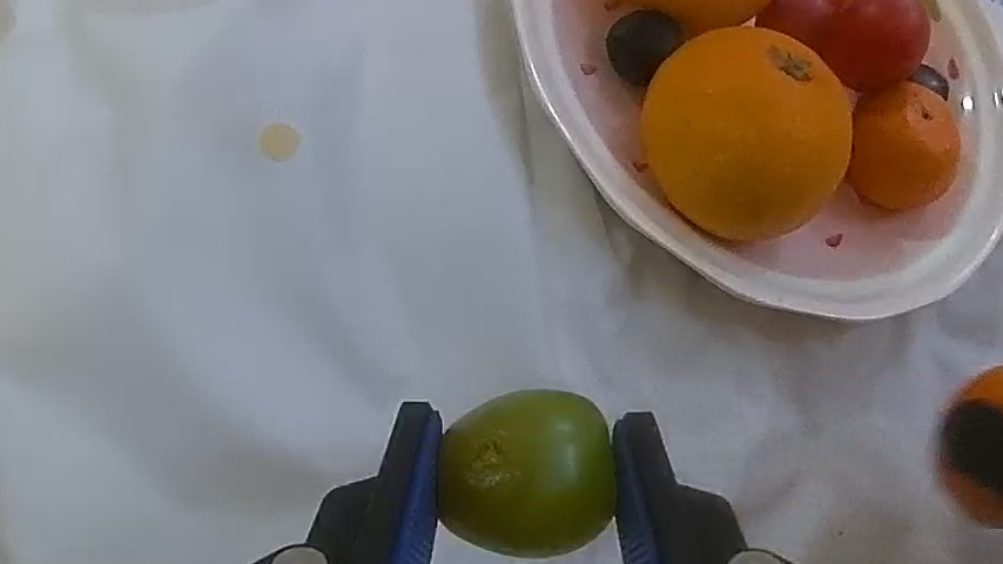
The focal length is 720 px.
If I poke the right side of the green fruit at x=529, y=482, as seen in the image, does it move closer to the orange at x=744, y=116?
No
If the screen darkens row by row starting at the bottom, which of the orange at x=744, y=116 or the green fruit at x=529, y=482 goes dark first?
The green fruit
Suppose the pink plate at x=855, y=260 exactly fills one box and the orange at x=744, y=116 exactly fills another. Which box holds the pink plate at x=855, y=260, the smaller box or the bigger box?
The bigger box
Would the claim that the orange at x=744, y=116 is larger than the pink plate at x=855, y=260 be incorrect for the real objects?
Yes
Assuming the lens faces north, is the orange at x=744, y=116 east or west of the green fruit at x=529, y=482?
East
